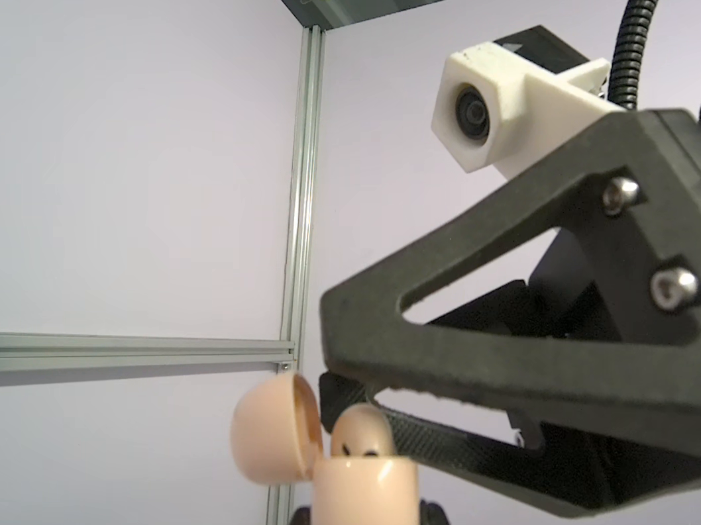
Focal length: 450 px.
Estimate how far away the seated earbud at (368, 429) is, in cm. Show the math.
True size ≈ 1.2 cm
Endpoints: (332, 430), (391, 429)
Size in pixels = √((391 − 332)² + (430 − 429)²) = 59 px
Depth = focal length × true size ÷ size in pixels = 450 × 1.2 ÷ 59 = 9.2 cm
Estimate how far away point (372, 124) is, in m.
0.770
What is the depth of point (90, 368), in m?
0.449
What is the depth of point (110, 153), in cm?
48.9
